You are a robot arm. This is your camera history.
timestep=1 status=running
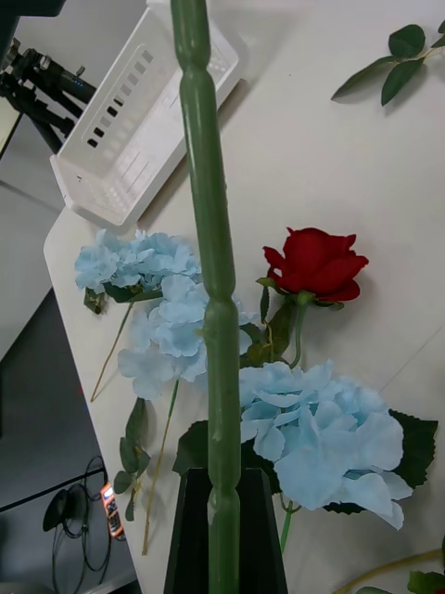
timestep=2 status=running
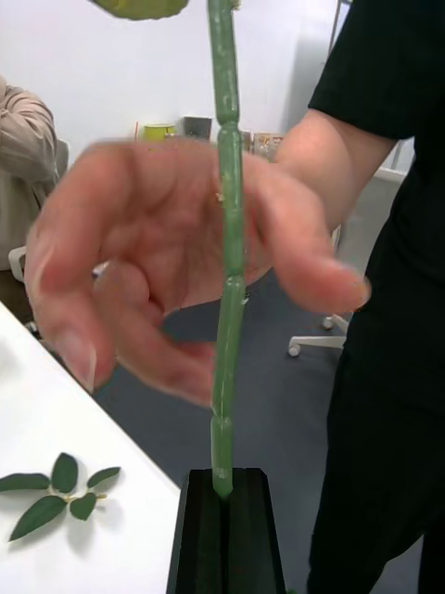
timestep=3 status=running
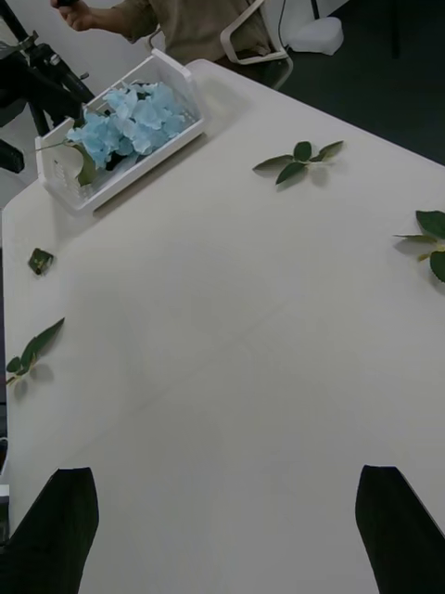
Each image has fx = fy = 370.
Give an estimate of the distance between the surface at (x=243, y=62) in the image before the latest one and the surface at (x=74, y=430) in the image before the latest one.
About 281.0 cm, straight-line.
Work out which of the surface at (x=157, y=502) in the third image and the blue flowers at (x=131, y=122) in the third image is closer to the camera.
The surface at (x=157, y=502) in the third image is nearer.
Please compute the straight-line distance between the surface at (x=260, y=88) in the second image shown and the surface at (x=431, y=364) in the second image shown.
Close to 287.5 cm.
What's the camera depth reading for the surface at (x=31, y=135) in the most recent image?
That's 210.0 cm.
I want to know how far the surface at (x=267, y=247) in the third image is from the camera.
Around 52.8 cm.
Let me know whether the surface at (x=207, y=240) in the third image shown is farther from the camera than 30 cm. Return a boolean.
true
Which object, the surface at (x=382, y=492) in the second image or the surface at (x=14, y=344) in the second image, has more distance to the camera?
That would be the surface at (x=14, y=344) in the second image.
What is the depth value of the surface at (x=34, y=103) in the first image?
About 92.5 cm from the camera.
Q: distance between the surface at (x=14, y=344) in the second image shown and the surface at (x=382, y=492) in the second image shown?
Roughly 64.1 cm.
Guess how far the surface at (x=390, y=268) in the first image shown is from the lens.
I'd say 33.0 cm.
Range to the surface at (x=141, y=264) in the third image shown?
I'd say 63.5 cm.
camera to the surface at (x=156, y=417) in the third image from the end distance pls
Somewhere near 47.2 cm.
